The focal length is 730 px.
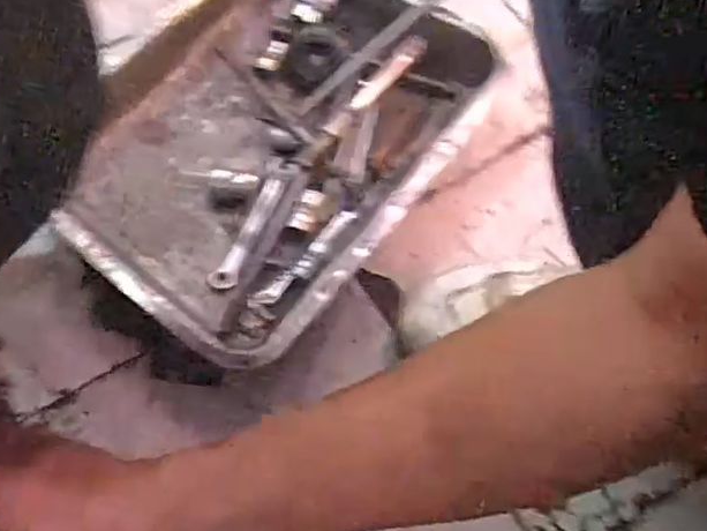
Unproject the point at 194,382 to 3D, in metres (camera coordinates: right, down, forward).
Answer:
(-0.129, 0.095, 0.588)

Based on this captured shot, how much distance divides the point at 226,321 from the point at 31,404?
0.172 metres

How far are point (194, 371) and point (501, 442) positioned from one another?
31.1 cm

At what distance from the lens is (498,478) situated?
348 mm

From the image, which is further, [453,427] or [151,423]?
[151,423]

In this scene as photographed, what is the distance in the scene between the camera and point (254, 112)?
0.678 metres

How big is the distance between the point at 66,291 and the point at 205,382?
153mm

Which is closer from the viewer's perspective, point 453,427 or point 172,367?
point 453,427

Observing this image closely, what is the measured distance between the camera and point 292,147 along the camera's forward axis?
0.660 metres

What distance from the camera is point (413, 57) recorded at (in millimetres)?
694

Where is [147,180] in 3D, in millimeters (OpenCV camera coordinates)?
(-187, -77, 645)

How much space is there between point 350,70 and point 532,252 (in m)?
0.230

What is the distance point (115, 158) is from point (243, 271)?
0.526ft

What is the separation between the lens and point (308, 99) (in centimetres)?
66.5

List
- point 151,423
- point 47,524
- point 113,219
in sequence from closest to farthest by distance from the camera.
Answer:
1. point 47,524
2. point 151,423
3. point 113,219

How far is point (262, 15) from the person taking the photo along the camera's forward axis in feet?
2.306

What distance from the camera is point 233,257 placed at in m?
0.623

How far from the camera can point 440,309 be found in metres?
0.596

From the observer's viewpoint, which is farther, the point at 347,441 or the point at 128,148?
the point at 128,148

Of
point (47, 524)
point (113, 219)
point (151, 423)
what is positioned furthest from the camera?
point (113, 219)

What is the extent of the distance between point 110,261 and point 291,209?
0.535 feet

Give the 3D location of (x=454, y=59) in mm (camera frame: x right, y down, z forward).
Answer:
(94, -193, 697)

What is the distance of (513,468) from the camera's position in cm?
34.7
